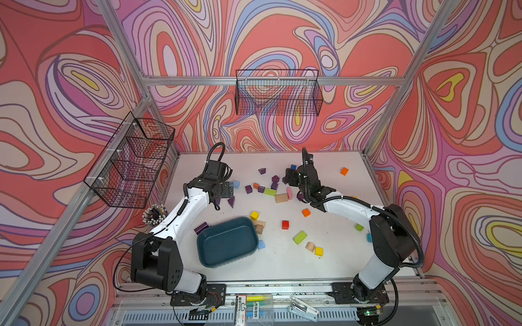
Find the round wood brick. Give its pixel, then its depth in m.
(310, 246), 0.861 m
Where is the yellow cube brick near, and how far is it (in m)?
(319, 251), 0.850 m
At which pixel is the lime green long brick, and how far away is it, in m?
(272, 192), 1.040 m
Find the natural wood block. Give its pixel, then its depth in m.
(280, 198), 1.017 m
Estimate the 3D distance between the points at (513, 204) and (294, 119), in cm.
84.4
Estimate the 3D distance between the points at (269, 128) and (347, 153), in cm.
52.1
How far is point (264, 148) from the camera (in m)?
1.25
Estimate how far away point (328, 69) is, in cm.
90.3
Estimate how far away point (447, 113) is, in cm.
71.3
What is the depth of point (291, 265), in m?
0.82
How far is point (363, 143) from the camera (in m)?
1.23
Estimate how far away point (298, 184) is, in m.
0.79
